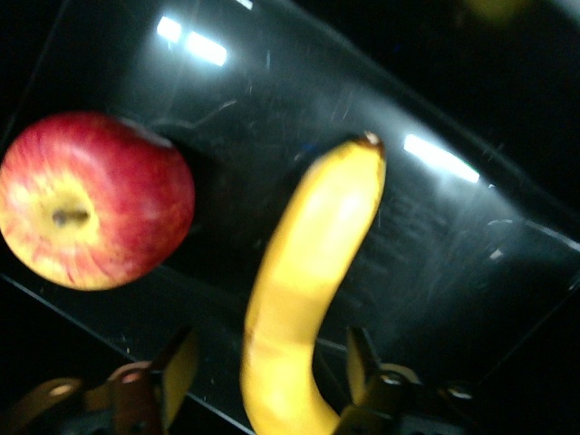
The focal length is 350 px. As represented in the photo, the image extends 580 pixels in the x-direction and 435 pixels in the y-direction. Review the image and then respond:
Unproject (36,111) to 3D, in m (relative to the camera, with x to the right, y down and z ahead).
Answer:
(-0.136, -0.058, 0.184)

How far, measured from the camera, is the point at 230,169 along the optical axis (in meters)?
0.184

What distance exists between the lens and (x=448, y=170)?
0.176m

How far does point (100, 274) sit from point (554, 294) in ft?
0.721

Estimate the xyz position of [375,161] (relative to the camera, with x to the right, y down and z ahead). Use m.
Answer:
(0.035, -0.025, 0.148)

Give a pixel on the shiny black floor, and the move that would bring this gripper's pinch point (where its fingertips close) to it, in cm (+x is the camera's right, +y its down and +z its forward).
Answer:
[435, 236], offset (8.5, -5.5, 2.0)

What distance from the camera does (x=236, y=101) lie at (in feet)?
0.577

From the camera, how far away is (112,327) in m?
0.213

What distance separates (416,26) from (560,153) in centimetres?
9.1

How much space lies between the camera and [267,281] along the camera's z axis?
0.512 ft

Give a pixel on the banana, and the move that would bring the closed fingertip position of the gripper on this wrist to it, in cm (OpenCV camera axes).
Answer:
[304, 290], offset (1.5, -3.2, -1.1)

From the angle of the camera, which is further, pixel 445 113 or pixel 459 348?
pixel 459 348

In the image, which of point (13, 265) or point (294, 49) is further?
point (13, 265)

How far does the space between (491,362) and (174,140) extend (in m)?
0.214

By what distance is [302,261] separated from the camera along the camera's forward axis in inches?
5.92

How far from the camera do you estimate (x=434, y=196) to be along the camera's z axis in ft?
0.588

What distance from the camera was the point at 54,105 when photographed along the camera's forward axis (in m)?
0.183

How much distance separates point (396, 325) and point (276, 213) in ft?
0.304

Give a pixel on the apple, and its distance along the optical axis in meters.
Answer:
[95,199], 0.122 meters

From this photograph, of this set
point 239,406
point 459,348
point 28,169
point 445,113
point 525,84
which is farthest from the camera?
point 239,406
